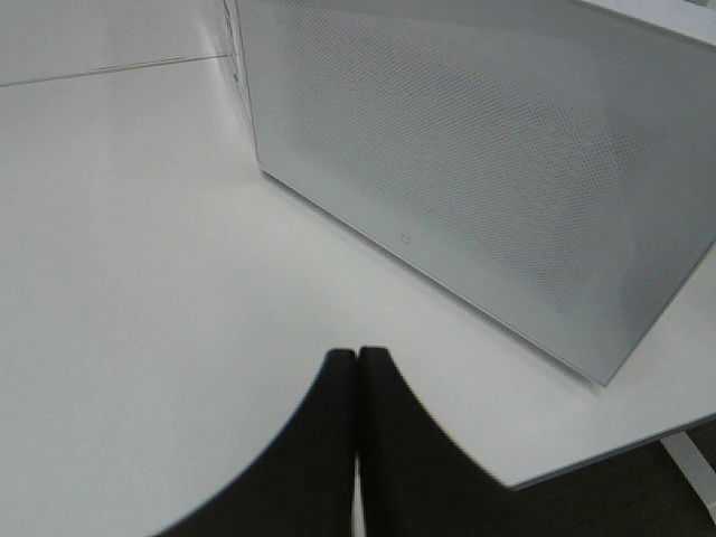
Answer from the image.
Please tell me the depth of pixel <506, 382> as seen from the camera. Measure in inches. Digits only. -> 15.5
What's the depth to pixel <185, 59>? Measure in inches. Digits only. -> 25.9
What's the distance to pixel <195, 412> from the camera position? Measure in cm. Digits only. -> 37.3
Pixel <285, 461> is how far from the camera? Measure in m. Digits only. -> 0.075
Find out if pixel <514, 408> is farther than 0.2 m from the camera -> yep
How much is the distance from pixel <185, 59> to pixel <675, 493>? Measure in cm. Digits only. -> 113.2
